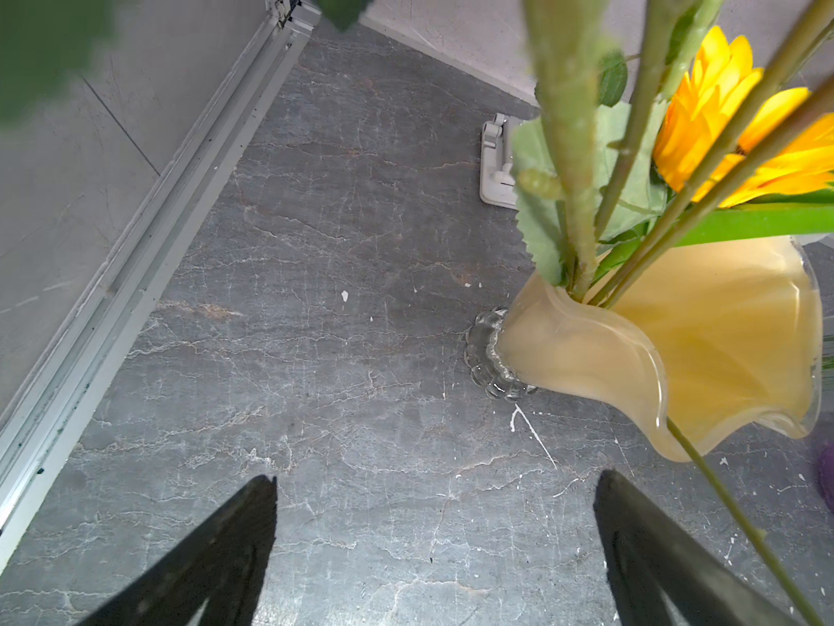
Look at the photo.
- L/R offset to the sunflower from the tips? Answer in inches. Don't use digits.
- right: four inches
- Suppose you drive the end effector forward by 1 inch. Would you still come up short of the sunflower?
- yes
